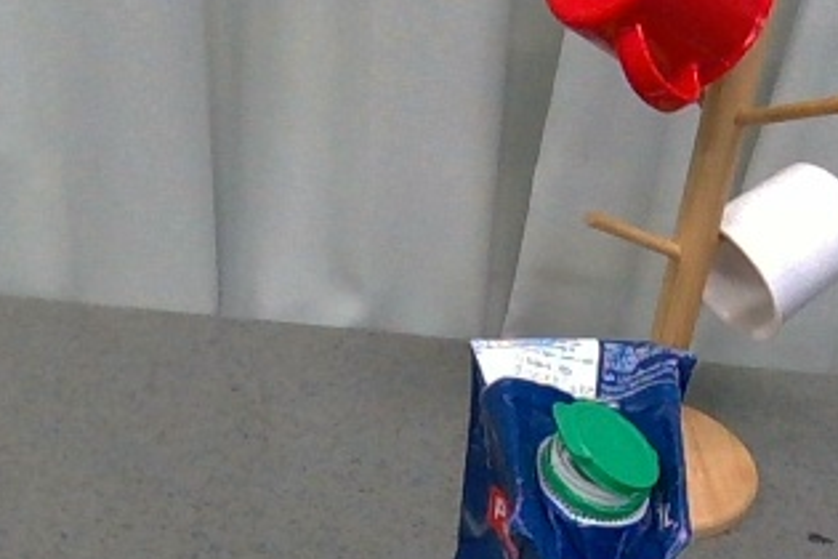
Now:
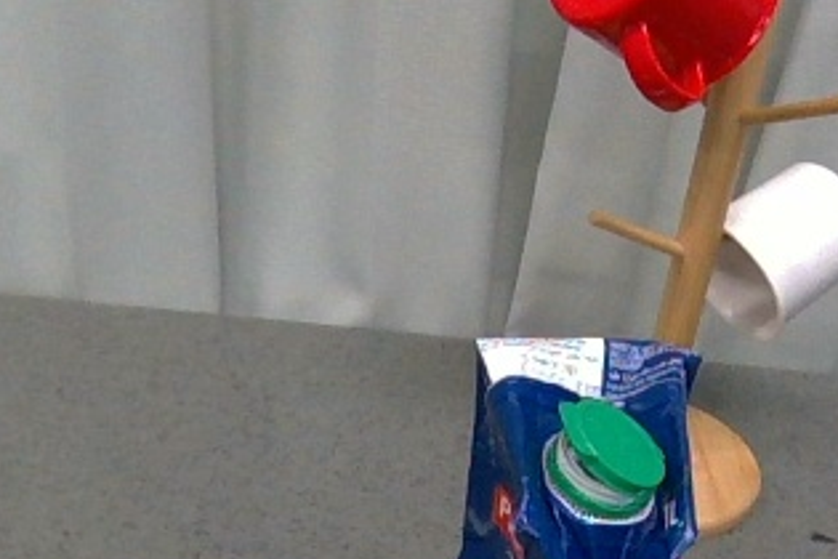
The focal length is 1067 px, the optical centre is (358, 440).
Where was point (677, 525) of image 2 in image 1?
[671, 526]
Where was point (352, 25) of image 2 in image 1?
[349, 26]
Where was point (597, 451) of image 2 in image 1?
[591, 452]
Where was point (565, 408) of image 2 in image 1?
[559, 409]
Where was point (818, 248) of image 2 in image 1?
[814, 249]
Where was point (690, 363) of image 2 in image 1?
[684, 364]
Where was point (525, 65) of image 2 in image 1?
[522, 66]
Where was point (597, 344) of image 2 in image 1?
[591, 346]
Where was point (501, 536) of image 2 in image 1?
[496, 537]
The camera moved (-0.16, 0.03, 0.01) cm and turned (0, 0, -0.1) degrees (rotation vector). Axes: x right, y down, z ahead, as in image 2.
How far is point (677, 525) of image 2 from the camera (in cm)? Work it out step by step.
Match in image 1: (671, 526)
Lens distortion: small
Corrected for the turn = (671, 526) rotated by (0, 0, 0.1) degrees = (671, 527)
Shift in x = 671 - 677 = -6 px, too small to triangulate
Estimated depth ≈ 27.6 cm
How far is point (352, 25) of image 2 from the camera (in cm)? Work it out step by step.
Match in image 1: (349, 26)
Lens distortion: small
Corrected for the turn = (349, 26) rotated by (0, 0, 0.1) degrees = (350, 26)
Shift in x = 350 - 352 = -2 px, too small to triangulate
Estimated depth ≈ 63.0 cm
